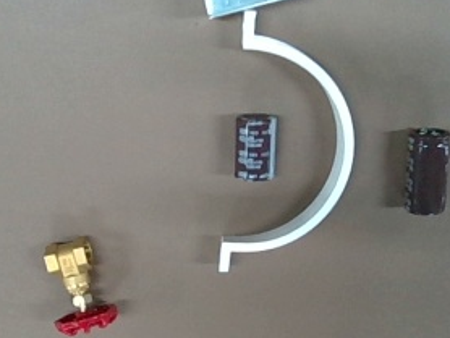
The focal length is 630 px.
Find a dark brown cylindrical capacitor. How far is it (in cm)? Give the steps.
Pixel: (426, 143)
Endpoints: (424, 214), (430, 129)
Span in pixels = sqrt((430 - 424)**2 + (214 - 129)**2) = 85 px
Physical span ~ 6.4 cm
Distance from the camera = focal length * physical span / span in pixels = 630 * 6.4 / 85 = 47.4 cm
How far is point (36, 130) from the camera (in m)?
0.485
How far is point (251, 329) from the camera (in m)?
0.548
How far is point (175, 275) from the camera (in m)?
0.530
